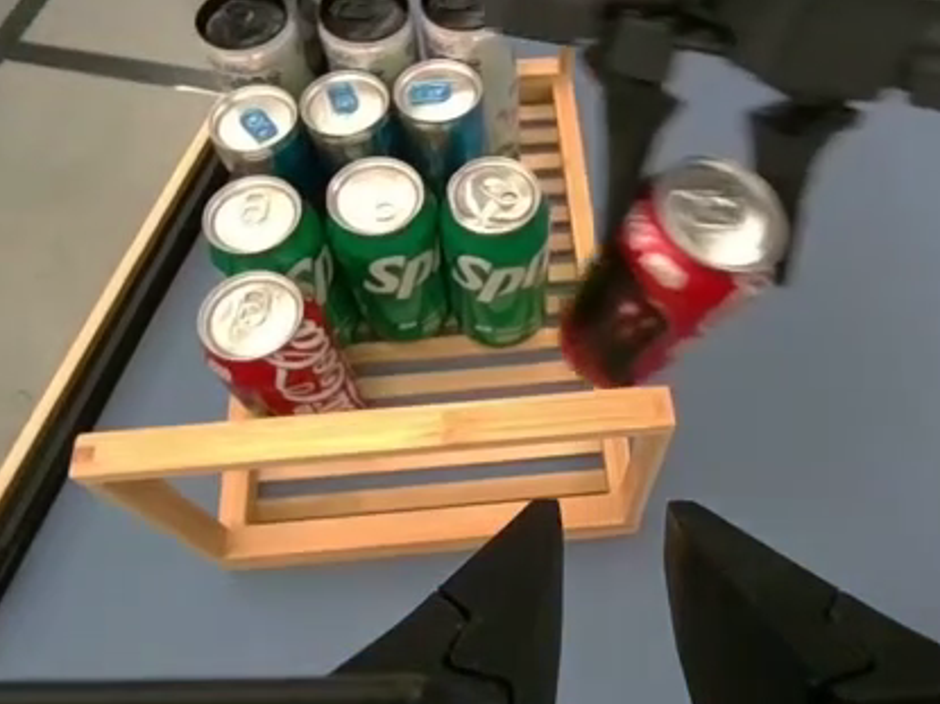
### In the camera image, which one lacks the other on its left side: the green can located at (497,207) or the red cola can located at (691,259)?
the green can

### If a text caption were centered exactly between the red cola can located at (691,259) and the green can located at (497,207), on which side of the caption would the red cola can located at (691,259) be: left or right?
right

